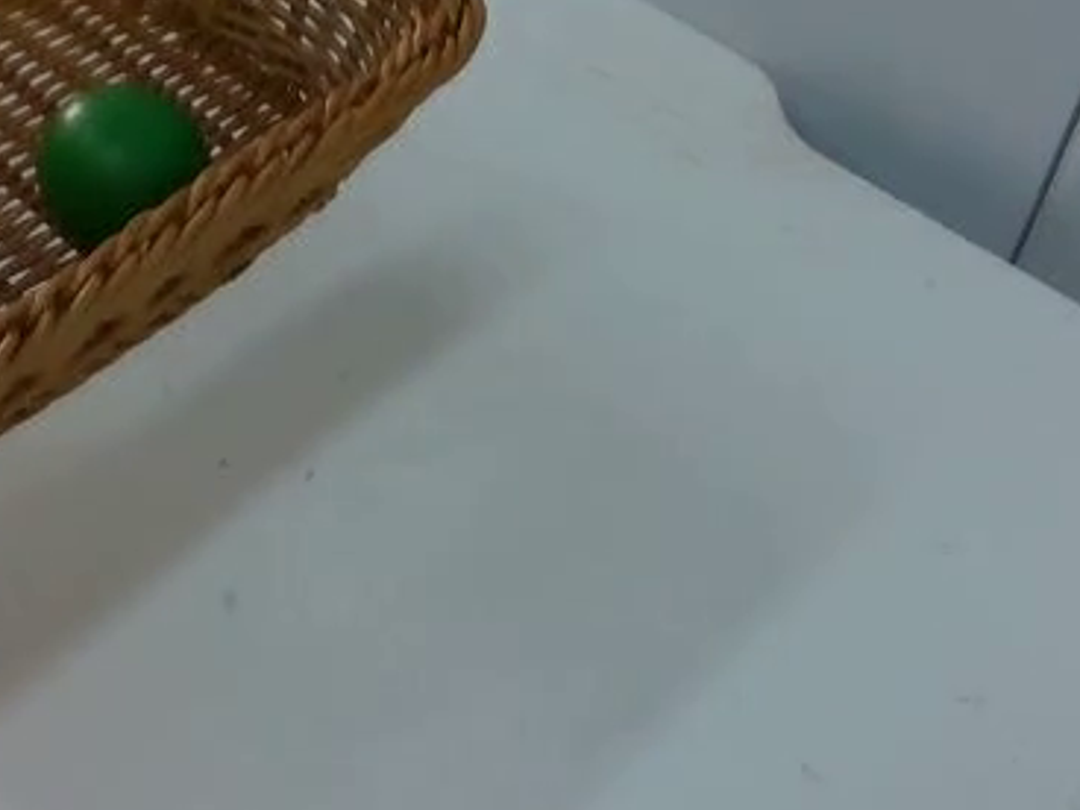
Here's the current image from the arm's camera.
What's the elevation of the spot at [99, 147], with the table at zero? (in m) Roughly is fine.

0.12 metres

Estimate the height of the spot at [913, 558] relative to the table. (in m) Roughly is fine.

0.00 metres

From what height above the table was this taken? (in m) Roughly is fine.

0.46 metres

